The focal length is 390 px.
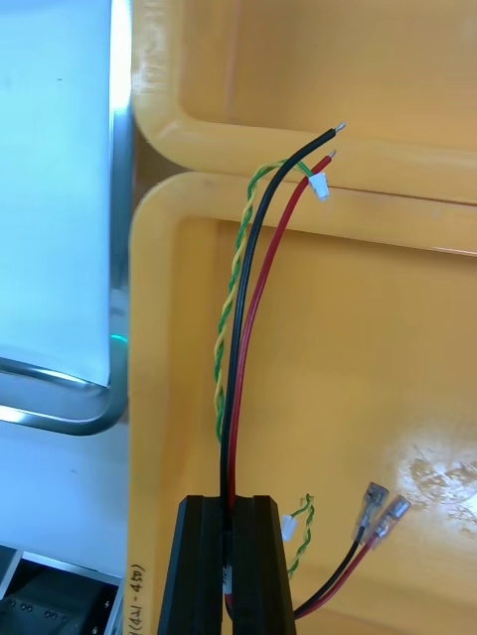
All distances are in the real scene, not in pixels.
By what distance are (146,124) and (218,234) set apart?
0.08m

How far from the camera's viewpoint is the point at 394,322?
203mm

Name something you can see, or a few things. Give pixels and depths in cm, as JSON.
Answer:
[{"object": "crimped terminals", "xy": [395, 511], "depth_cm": 24.2}]

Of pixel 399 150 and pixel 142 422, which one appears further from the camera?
pixel 142 422

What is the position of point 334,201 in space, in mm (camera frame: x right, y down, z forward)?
(34, -38, 127)

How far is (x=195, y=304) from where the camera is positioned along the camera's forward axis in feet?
0.64

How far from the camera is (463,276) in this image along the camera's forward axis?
189 millimetres

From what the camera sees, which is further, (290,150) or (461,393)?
(461,393)

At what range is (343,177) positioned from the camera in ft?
0.41

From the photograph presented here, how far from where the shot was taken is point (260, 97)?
0.18 metres

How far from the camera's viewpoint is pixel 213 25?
155mm

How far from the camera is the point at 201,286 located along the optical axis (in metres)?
0.20

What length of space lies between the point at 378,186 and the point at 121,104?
0.369ft

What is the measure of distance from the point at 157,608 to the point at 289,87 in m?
0.28

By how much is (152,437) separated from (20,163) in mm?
160

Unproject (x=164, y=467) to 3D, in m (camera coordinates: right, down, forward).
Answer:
(-0.031, 0.072, 0.185)

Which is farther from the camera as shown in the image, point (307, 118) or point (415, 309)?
point (415, 309)

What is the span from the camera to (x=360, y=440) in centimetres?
22.9
